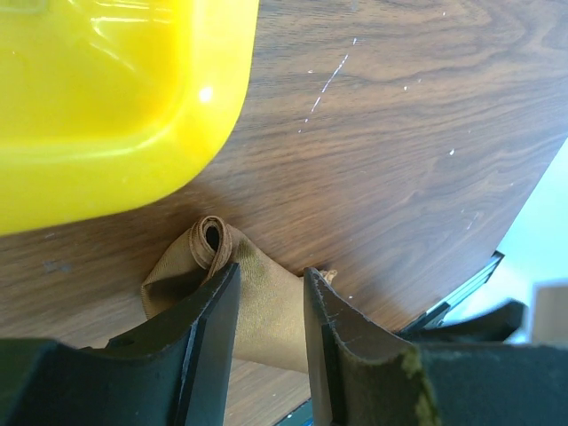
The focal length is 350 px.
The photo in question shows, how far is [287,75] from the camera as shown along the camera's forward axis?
0.428ft

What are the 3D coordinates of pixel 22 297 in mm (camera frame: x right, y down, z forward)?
(-87, 27, 111)

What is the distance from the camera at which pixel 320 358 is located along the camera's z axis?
0.077 meters

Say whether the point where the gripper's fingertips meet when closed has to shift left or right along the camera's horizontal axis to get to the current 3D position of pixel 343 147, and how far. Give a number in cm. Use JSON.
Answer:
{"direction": "right", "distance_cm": 3.6}

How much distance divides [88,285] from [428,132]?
0.676 ft

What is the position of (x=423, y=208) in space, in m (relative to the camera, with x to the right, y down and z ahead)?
(0.112, -0.006, 0.288)

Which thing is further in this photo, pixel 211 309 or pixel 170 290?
pixel 170 290

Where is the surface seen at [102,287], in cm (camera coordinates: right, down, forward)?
(-7.0, 2.7, 12.9)

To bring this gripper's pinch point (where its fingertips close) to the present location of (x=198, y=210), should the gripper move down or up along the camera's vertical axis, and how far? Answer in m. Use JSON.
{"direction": "up", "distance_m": 0.026}

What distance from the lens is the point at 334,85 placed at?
0.487 feet

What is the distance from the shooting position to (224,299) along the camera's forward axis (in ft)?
0.356

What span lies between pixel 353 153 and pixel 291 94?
2.36 inches

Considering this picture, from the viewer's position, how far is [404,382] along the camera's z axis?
3.5cm

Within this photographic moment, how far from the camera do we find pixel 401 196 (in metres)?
0.249

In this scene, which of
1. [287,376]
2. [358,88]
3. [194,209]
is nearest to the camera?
[194,209]

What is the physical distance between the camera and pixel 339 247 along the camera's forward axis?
0.754ft

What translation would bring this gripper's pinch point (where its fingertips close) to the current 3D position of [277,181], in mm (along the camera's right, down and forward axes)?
(2, -40, 10)

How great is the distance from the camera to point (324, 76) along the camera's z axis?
14.2 cm

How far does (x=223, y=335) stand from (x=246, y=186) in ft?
0.210

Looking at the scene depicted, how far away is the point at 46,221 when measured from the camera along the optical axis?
42mm

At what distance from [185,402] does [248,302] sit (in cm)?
9.7

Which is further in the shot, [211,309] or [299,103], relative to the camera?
[299,103]

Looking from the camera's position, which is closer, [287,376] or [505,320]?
[505,320]

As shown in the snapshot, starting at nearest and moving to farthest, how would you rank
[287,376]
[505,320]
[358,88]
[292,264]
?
[358,88] < [292,264] < [505,320] < [287,376]

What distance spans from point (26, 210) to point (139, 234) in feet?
0.301

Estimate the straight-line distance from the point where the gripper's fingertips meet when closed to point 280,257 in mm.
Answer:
44

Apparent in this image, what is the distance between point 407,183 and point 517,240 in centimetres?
52.8
